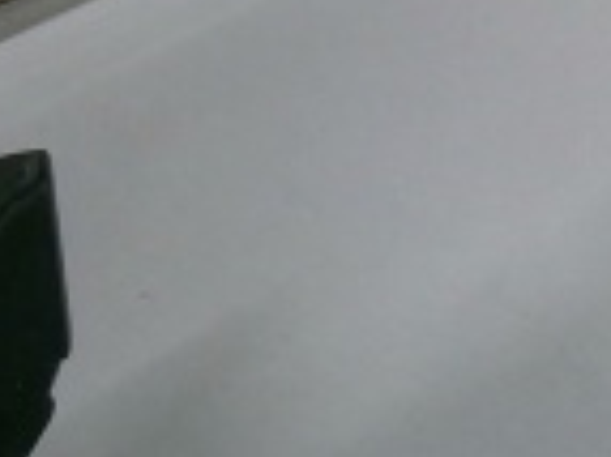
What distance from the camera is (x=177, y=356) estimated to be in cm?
12.8

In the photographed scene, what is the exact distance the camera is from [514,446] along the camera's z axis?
12.1cm

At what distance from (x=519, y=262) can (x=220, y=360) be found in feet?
0.15

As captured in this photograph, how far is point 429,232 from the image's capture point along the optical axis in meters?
0.14

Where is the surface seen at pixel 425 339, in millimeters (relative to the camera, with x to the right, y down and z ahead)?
(17, 15, 128)

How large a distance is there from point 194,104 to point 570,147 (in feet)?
0.20

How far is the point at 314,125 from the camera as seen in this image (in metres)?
0.15

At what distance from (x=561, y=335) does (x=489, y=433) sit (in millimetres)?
18

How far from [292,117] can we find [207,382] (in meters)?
0.04

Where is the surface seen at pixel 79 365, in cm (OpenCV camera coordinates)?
(-3.0, 1.8, 12.8)

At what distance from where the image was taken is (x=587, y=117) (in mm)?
146

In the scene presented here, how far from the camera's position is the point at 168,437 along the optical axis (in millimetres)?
123

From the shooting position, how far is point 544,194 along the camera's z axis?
0.14m

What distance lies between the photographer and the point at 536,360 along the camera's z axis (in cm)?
12.6

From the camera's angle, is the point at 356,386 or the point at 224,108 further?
the point at 224,108

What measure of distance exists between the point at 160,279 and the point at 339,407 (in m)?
0.03

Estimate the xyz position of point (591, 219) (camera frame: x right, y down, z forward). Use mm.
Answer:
(43, -1, 137)

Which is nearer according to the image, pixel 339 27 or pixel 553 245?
pixel 553 245

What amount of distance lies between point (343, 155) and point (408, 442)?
0.04m

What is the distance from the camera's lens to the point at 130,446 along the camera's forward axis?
0.12 metres
